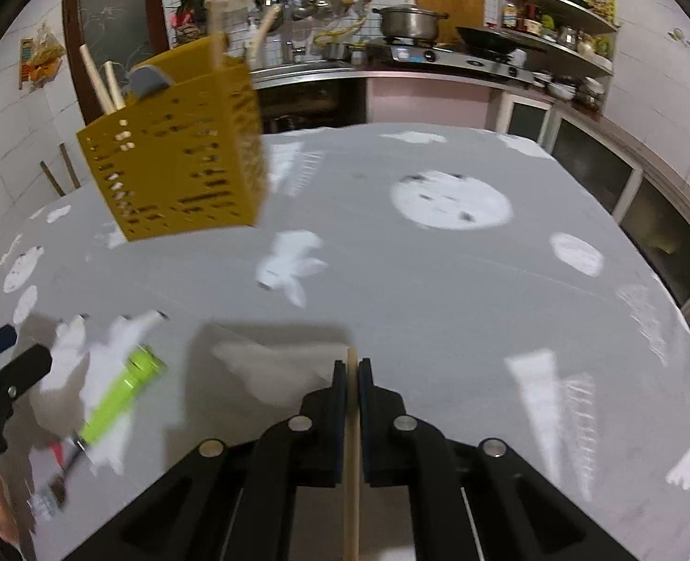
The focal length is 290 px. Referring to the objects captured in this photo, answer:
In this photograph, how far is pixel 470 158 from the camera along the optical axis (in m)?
0.30

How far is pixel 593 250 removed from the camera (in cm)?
20.0

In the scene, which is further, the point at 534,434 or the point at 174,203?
the point at 174,203

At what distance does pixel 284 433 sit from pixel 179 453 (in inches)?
3.92

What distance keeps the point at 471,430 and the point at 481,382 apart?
0.091 ft

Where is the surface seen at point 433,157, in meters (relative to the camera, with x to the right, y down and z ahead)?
(0.099, -0.140, 0.295)

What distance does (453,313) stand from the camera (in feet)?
0.55

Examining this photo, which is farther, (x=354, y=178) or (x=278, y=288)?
(x=354, y=178)

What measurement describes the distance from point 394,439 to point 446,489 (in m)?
0.02

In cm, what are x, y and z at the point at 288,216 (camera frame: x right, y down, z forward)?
(-4.6, -5.3, 23.3)

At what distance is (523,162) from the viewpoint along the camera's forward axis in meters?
0.30

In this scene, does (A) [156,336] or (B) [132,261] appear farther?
(B) [132,261]

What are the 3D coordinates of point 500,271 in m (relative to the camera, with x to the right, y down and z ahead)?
(0.112, -0.008, 0.187)

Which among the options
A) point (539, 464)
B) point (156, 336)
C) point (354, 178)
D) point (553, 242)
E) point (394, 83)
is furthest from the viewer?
point (394, 83)

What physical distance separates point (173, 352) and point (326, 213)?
0.513 feet

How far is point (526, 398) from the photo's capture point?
0.13 m

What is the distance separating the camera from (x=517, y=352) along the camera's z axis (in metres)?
0.14

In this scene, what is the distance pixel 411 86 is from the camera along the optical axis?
0.86 meters

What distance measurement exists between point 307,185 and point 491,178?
0.637ft

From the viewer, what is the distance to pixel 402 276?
0.19 meters

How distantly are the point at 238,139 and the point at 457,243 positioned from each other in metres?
0.18

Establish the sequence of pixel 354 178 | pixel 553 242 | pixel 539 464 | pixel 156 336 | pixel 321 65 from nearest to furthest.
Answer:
pixel 539 464 → pixel 156 336 → pixel 553 242 → pixel 354 178 → pixel 321 65

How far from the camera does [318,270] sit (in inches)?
7.58
